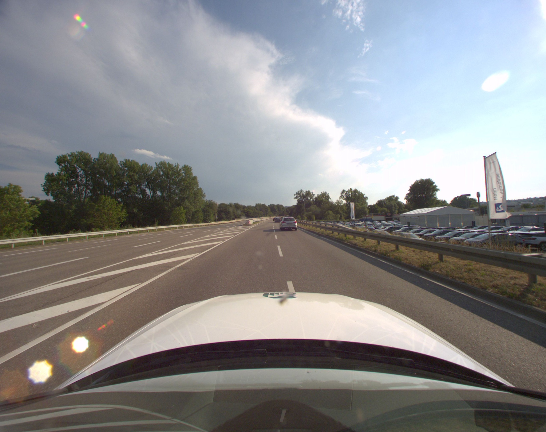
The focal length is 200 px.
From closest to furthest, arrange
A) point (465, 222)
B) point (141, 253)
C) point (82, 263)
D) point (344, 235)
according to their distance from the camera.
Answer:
point (82, 263) → point (141, 253) → point (344, 235) → point (465, 222)

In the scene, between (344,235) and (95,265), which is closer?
(95,265)

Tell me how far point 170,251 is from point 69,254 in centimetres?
633

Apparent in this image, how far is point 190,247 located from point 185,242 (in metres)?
3.23

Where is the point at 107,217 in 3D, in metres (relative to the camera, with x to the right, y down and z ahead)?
(-32.06, 0.50, 38.68)

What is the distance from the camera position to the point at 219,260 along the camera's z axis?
7296 millimetres

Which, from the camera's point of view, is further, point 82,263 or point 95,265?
point 82,263

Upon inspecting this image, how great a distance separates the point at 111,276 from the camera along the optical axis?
5410 mm

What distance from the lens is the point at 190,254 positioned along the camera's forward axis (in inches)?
339

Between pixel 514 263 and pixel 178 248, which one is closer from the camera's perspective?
pixel 514 263

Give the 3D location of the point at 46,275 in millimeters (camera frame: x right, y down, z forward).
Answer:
(-6874, 1779, 6106)

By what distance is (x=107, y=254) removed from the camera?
973cm

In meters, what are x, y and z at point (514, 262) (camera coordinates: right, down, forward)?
(4.40, 0.86, 3.78)

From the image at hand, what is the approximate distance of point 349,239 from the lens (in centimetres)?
1180

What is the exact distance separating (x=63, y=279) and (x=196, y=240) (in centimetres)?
884

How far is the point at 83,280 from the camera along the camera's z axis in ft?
17.0

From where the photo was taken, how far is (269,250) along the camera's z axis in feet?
30.9

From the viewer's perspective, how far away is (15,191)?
2526 centimetres

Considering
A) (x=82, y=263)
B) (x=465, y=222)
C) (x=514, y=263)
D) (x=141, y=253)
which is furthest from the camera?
(x=465, y=222)

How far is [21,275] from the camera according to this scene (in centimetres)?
643

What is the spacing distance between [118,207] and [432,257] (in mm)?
51287

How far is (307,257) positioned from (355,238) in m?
5.44

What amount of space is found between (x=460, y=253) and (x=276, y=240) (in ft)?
31.5
